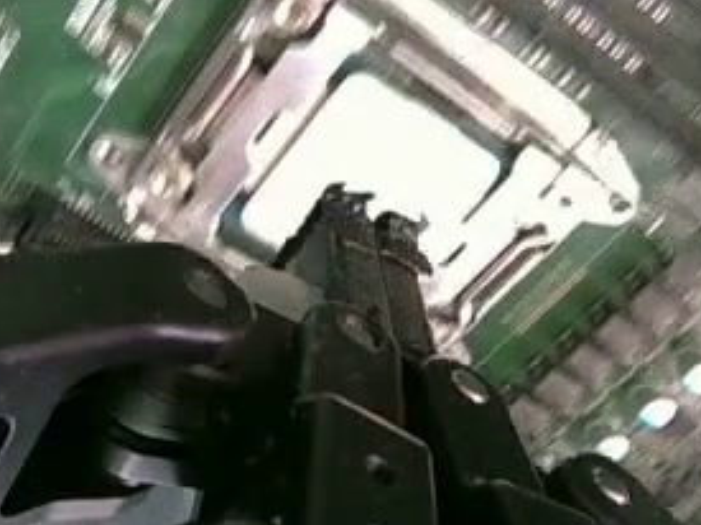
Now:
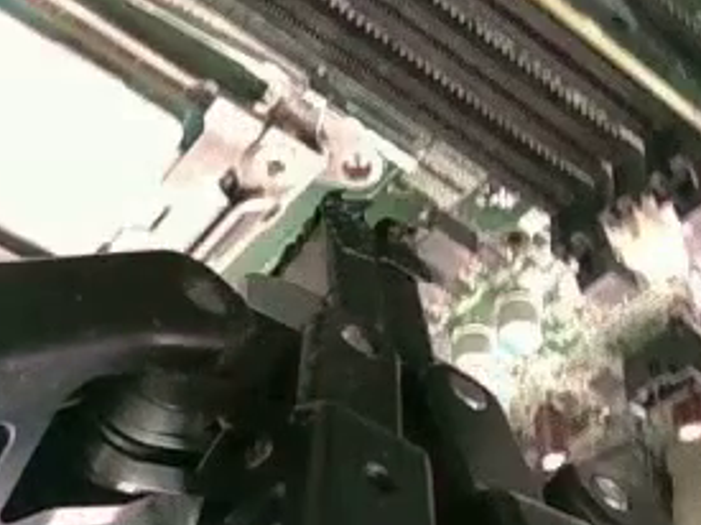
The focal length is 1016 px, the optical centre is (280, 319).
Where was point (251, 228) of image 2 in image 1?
[527, 262]
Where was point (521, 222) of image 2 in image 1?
out of view
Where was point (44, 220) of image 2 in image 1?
hidden
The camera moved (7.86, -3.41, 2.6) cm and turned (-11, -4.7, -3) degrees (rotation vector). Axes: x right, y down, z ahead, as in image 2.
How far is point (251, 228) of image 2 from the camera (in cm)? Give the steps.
Same point in image 1: (527, 262)
Lens distortion: small
Without the rotation = (527, 262) rotated by (11, 4.7, 3) degrees = (634, 74)
Disparity in x = 634 − 251 = 383 px
Pixels from centre = 634 − 280 = 354 px
Depth = (focal length × move right − pixels from centre × move ahead) / disparity = (1016 × 7.86 − 354 × 2.6) / 383 = (7985.76 − 920.4) / 383 = 7065.36 / 383 = 18.4 cm
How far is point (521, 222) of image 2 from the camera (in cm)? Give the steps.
Same point in image 1: out of view, so can't triangulate
Estimated depth ≈ 17.9 cm
